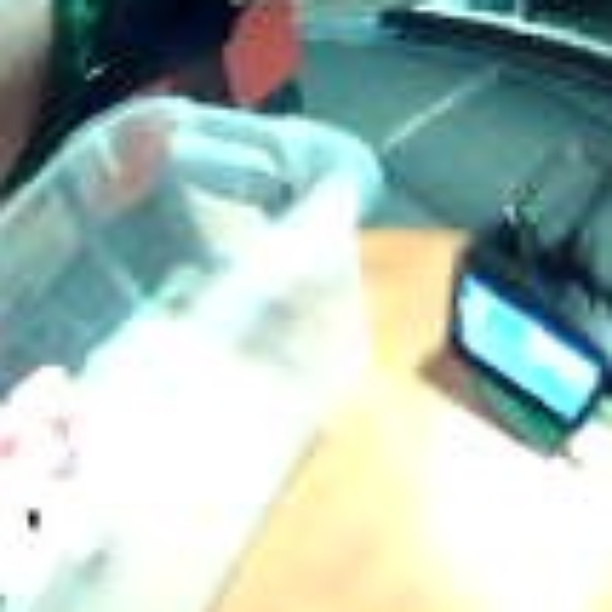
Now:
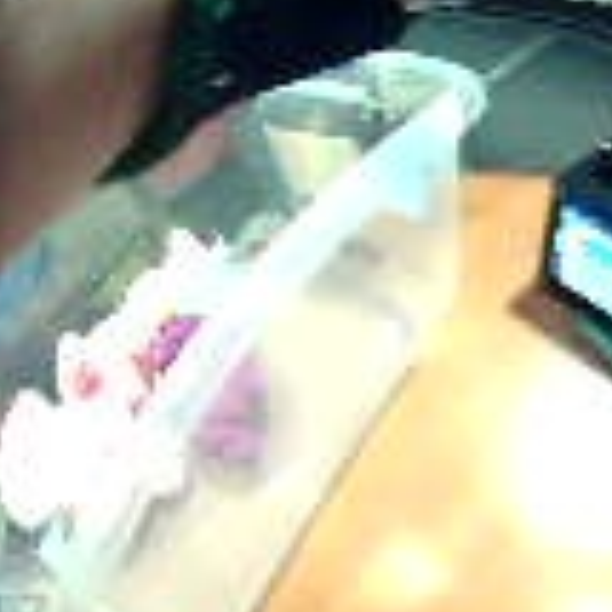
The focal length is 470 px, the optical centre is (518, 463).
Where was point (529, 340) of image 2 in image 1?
[436, 403]
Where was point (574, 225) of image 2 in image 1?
[476, 295]
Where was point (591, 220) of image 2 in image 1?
[492, 290]
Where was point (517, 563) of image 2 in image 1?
out of view
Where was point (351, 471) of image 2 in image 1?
[266, 536]
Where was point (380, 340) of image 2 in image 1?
[286, 414]
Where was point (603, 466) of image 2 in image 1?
[508, 529]
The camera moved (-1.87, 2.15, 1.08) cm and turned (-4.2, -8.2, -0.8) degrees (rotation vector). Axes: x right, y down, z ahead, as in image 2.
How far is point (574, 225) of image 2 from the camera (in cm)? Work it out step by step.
Match in image 1: (476, 295)
Lens distortion: too large to triangulate
Estimated depth ≈ 27.4 cm
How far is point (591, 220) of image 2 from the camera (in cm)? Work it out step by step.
Match in image 1: (492, 290)
Lens distortion: too large to triangulate
Estimated depth ≈ 26.1 cm
